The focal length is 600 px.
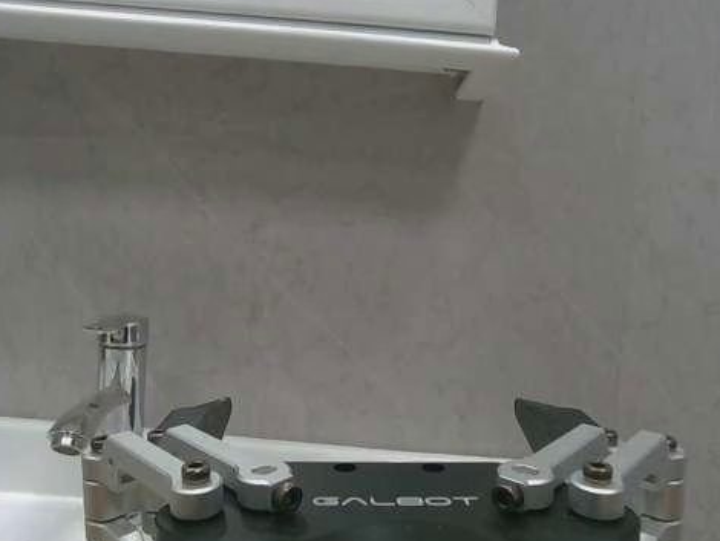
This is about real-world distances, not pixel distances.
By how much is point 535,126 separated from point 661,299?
219 mm

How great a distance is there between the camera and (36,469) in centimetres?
57.2

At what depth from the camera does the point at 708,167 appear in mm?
617

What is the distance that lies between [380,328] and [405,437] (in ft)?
0.38

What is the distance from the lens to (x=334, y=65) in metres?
0.60

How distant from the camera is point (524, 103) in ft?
2.01

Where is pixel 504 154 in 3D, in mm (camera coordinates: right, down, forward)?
(146, -118, 612)

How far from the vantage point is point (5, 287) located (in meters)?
0.60

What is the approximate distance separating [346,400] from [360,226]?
179 mm

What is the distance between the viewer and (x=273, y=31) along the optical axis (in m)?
0.49

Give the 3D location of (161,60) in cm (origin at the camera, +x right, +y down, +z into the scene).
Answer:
(-20.1, -21.3, 60.1)

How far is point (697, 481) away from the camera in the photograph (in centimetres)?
62.1

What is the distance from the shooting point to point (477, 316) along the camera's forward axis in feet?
2.01

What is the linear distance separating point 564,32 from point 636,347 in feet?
1.08

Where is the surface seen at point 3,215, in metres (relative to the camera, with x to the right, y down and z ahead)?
(-0.363, -0.056, 0.598)

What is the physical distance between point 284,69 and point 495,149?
0.23 m

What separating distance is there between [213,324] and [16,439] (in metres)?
0.22

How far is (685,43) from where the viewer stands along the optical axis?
0.62 metres
